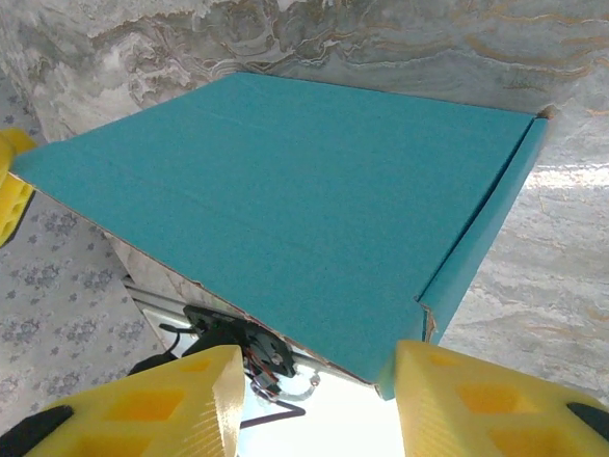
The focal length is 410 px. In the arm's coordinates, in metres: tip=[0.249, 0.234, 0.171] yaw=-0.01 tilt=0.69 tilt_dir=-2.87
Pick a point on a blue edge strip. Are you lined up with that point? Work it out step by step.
Blue edge strip: pixel (443, 295)
Spot straight below the gripper: (358, 315)
Offset right in the image ≈ 0.014 m
Offset up in the image ≈ -0.001 m
Image right, in the arm's axes = (cos(yaw), sin(yaw)) = (cos(-0.01), sin(-0.01)) = (1.000, -0.010)
Image up, in the arm's axes = (-sin(yaw), cos(yaw)) = (0.010, 1.000)
Move = offset right × image right + offset up × image up = 0.014 × (1.000, -0.010) + (-0.001) × (0.010, 1.000) = (0.014, -0.001) m
Goal = tip + move = (0.249, 0.234) + (0.014, -0.001) = (0.263, 0.233) m
Distance to move = √(0.014² + (-0.001)²) = 0.014 m
Lined up (within 0.02 m)? 0.014 < 0.02, so yes
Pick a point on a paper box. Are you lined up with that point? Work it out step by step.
Paper box: pixel (339, 212)
Spot straight below the gripper: (358, 315)
Offset right in the image ≈ -0.030 m
Offset up in the image ≈ 0.001 m
Image right, in the arm's axes = (cos(yaw), sin(yaw)) = (cos(-0.01), sin(-0.01)) = (1.000, -0.010)
Image up, in the arm's axes = (-sin(yaw), cos(yaw)) = (0.010, 1.000)
Move = offset right × image right + offset up × image up = -0.030 × (1.000, -0.010) + 0.001 × (0.010, 1.000) = (-0.030, 0.001) m
Goal = tip + move = (0.249, 0.234) + (-0.030, 0.001) = (0.219, 0.235) m
Distance to move = √((-0.030)² + 0.001²) = 0.030 m
Lined up (within 0.02 m)? 0.030 ≥ 0.02, so no
